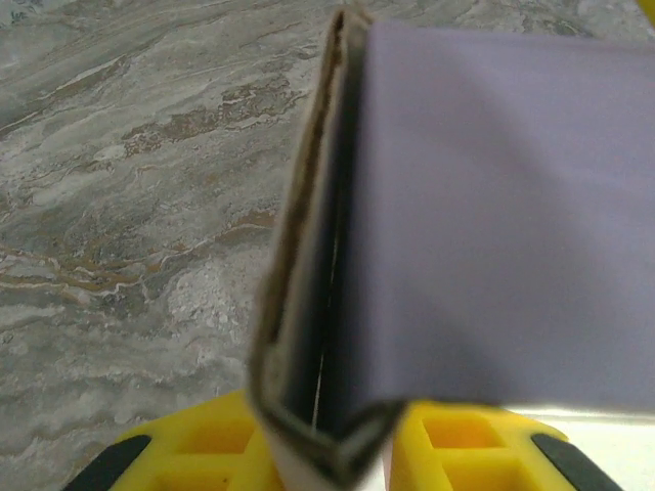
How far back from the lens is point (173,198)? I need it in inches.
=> 8.4
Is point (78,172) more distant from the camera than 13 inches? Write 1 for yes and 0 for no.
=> 0
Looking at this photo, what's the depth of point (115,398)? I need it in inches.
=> 6.0
